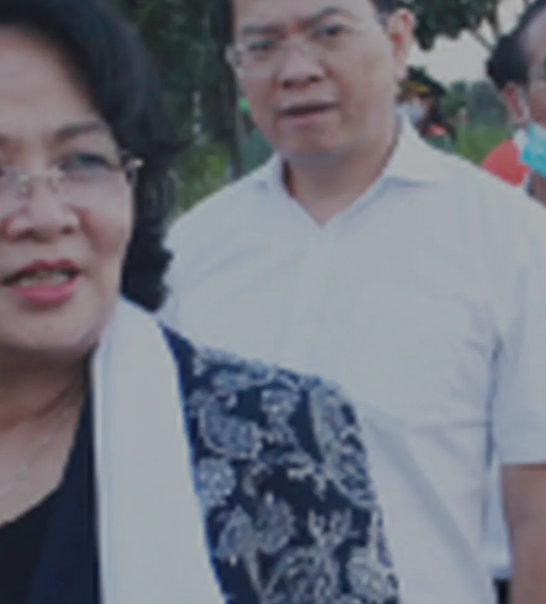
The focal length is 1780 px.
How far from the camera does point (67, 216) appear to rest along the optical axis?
77.2 inches

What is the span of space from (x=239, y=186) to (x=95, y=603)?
1232mm

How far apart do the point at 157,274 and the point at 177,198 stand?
195 mm

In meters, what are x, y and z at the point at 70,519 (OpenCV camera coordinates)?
(-0.22, 0.24, 1.93)

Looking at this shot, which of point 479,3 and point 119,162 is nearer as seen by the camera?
point 119,162

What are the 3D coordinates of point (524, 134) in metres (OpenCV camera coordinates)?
(0.57, -0.38, 4.02)

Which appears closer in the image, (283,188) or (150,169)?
(150,169)

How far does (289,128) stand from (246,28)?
0.22 metres

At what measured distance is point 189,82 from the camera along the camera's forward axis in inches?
551

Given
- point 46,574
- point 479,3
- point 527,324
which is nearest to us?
point 46,574

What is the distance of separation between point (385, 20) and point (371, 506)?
1.28 meters

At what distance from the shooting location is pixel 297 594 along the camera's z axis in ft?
6.08

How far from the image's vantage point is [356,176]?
2845mm

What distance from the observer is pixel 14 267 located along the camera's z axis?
1966mm

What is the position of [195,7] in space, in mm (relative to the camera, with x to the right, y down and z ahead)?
(-479, -1813, 11036)

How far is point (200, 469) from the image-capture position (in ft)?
6.27

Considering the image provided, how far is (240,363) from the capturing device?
6.59 feet

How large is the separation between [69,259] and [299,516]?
1.26 ft

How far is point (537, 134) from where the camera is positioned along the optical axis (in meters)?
3.55

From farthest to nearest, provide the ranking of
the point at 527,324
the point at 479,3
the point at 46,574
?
the point at 479,3, the point at 527,324, the point at 46,574

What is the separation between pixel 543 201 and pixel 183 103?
452 inches

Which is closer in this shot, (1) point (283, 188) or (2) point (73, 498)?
(2) point (73, 498)

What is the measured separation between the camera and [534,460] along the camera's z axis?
2626mm
